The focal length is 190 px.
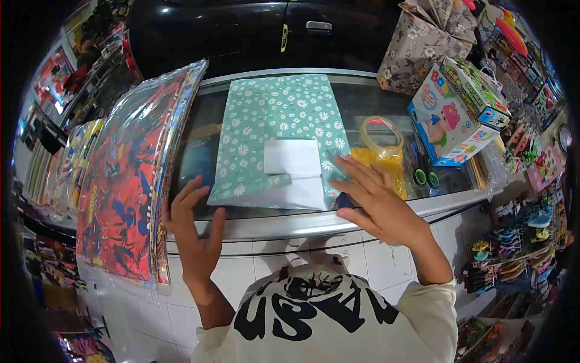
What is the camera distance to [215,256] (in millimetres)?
221

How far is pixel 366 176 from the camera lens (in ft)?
0.773

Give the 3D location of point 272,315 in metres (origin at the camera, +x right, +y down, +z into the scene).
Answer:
(-0.030, 0.172, 0.206)

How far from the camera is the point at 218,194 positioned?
23.3 centimetres

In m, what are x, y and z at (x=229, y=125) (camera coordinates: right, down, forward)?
(-0.120, -0.114, 0.317)

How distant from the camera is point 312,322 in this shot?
0.626ft

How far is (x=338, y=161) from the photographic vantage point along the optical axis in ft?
0.841

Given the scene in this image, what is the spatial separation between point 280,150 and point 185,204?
0.161 m

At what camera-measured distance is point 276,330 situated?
0.593 feet

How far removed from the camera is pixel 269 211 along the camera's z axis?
37.1cm

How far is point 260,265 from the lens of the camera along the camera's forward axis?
47.02 inches

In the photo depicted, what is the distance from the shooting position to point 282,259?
3.990ft

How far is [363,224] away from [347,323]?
133 mm

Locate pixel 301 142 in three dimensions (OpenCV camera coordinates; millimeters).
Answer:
(10, -73, 296)
